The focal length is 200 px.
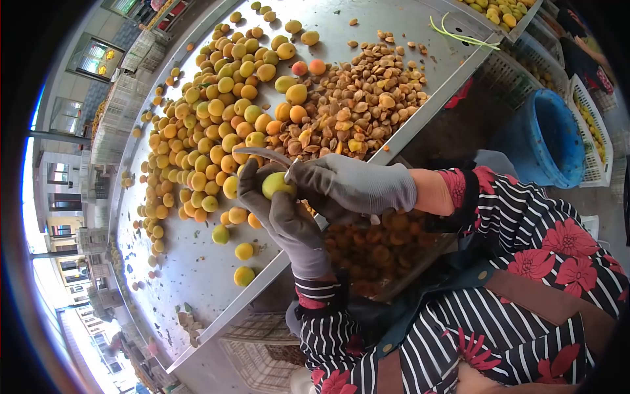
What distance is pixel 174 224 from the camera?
0.526 metres

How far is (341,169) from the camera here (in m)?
0.208

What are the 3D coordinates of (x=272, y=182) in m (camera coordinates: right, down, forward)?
(-0.069, -0.021, 0.221)

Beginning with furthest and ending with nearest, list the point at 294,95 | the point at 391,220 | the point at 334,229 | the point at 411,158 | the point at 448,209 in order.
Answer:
the point at 411,158, the point at 334,229, the point at 391,220, the point at 294,95, the point at 448,209

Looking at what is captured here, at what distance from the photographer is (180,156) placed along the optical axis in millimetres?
472

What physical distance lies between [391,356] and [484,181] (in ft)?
0.834

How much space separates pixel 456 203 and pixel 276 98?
1.437 ft

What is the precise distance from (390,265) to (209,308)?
0.572 metres

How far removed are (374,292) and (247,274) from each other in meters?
0.352

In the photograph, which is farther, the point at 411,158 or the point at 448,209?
the point at 411,158

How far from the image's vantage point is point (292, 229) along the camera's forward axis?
20.6 centimetres

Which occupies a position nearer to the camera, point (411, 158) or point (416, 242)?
point (416, 242)

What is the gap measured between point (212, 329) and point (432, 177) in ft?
2.118

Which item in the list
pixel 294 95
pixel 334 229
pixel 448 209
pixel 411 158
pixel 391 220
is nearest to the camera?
pixel 448 209

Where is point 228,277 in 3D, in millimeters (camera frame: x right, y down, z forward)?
(-273, 199, 453)

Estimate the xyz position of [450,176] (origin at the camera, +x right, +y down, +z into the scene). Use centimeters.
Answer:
(13.7, -2.9, 20.7)

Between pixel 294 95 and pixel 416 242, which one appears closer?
pixel 294 95

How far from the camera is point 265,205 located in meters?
0.227

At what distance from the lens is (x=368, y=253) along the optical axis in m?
0.538

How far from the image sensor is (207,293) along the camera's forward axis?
1.580ft

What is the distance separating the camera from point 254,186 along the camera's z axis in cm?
23.0

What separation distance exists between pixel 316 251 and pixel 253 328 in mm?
791

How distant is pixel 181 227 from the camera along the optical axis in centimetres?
50.9
